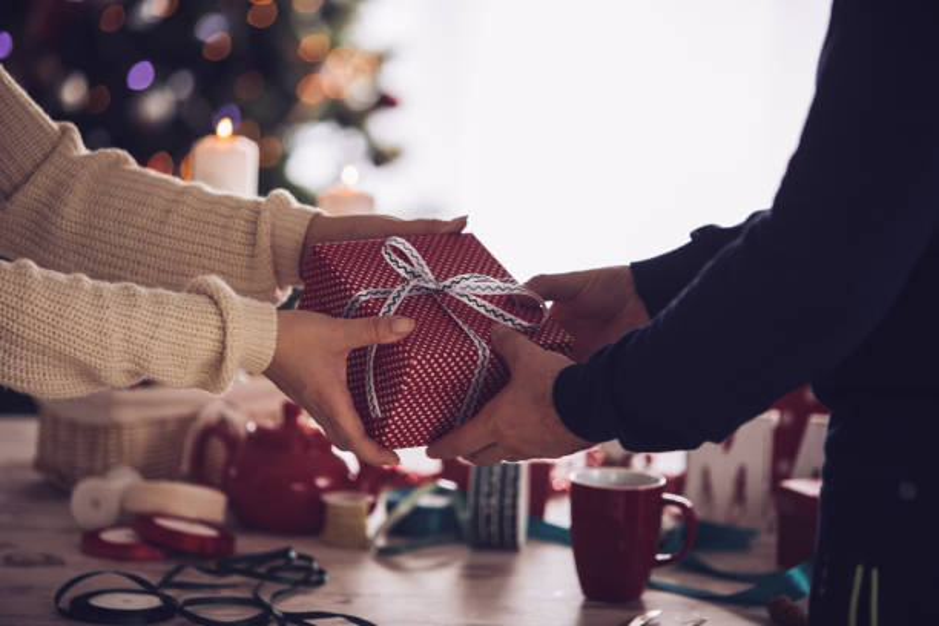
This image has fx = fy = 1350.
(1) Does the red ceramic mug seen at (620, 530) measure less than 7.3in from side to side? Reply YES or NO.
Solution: YES.
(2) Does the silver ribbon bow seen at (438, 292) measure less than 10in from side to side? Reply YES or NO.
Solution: YES.
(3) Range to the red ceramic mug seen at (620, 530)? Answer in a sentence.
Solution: Relative to the camera, the red ceramic mug seen at (620, 530) sits at a depth of 43.0in.
